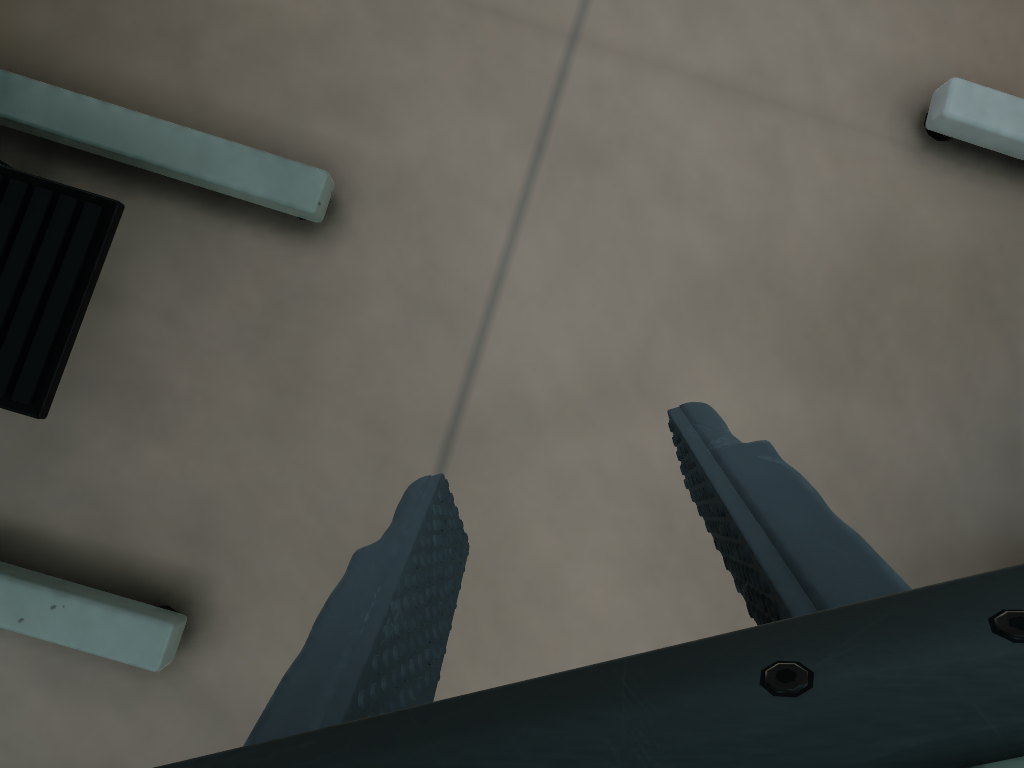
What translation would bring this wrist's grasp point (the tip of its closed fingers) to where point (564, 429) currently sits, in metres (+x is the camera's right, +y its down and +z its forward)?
(0.044, 0.024, 0.556)

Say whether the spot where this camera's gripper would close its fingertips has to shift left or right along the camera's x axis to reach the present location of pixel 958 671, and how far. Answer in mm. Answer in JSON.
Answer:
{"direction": "right", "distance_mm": 23}

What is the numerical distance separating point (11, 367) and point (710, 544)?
69.3 cm

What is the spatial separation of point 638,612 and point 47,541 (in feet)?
2.078

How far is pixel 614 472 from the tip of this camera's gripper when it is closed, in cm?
56.8

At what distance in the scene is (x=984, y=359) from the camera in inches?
30.47

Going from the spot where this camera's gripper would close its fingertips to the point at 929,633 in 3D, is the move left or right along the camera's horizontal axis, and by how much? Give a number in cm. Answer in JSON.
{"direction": "right", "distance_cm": 2.4}

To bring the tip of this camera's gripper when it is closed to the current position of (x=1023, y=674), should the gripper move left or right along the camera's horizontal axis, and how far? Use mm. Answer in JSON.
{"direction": "right", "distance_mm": 27}

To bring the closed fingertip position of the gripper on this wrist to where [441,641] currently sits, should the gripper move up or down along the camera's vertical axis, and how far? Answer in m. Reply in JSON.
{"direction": "down", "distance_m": 0.029}

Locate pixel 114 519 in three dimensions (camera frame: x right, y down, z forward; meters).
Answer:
(-0.422, 0.144, 0.704)

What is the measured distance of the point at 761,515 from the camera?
110mm

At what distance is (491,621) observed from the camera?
2.352ft

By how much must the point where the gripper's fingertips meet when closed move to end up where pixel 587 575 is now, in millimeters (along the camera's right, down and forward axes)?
(68, 183, 544)

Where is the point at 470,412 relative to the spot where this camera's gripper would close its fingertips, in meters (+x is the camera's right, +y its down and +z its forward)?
(-0.061, 0.005, 0.552)

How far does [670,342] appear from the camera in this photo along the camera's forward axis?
75.4 centimetres

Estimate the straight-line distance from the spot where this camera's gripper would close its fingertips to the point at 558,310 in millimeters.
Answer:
579

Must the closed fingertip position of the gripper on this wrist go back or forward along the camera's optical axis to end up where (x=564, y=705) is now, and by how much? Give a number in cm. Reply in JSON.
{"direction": "back", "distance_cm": 11.6}

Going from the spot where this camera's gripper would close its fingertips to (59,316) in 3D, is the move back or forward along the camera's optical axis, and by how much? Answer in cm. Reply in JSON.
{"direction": "forward", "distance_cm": 38.1}

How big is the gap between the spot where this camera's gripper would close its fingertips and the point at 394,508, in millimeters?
567

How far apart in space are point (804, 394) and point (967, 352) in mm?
203
